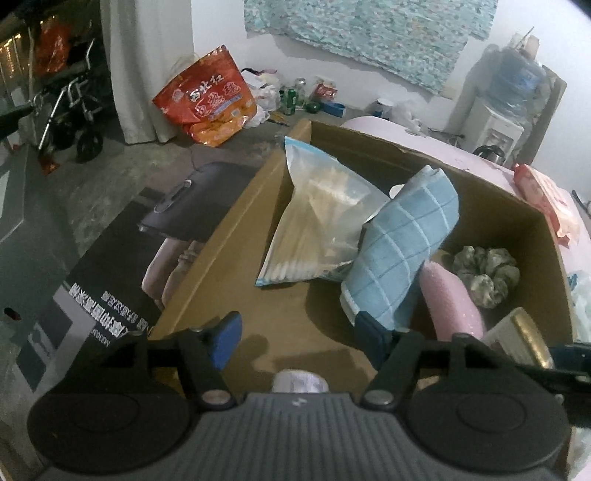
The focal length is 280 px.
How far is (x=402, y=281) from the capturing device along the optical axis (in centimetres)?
21.5

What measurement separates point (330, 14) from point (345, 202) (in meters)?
1.40

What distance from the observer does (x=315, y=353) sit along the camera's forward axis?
23.6 centimetres

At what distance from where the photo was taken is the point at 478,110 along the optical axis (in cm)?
112.9

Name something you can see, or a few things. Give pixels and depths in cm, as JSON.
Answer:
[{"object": "cardboard box", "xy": [229, 229], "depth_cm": 15.7}]

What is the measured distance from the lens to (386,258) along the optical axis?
213mm

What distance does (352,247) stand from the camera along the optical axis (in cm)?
22.8

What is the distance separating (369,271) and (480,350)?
14.0cm

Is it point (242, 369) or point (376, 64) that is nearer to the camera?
point (242, 369)

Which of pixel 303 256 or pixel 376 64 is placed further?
pixel 376 64

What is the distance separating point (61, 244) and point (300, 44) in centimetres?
148.5

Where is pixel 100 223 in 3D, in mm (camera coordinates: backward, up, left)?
(-835, 104, 738)

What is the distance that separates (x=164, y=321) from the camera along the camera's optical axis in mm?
121

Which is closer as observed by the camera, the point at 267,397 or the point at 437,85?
the point at 267,397

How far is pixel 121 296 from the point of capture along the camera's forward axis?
284mm

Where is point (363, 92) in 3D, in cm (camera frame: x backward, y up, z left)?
(-136.2, 90.4, -37.2)

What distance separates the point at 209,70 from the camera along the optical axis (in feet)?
3.03

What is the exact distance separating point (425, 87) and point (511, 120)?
515mm
